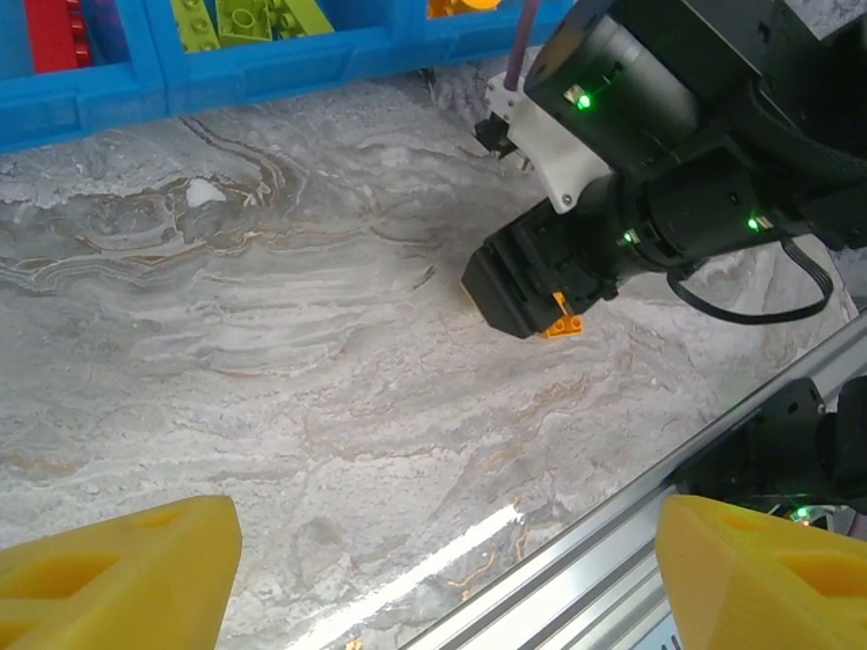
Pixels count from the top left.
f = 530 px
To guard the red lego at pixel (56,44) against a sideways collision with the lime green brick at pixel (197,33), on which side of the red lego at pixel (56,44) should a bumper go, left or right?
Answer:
right
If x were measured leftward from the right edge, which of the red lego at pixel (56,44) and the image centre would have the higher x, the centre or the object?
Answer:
the object
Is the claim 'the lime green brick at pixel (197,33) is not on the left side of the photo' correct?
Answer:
no
